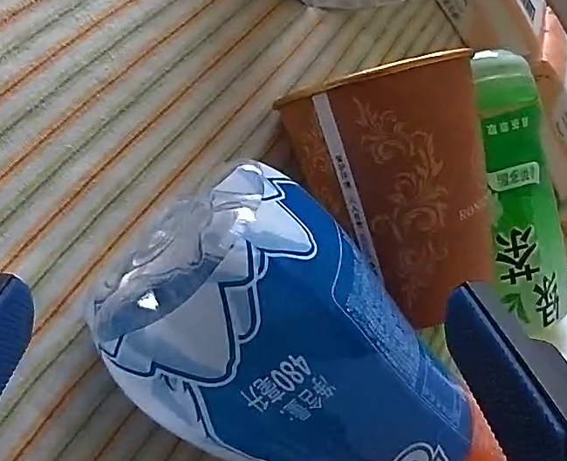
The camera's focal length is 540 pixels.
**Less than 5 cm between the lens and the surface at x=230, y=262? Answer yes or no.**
No

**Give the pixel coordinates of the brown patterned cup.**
x=400, y=176

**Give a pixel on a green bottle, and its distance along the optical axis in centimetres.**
x=516, y=176, 20.0 cm

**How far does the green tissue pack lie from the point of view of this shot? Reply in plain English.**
I don't see the green tissue pack anywhere in the frame.

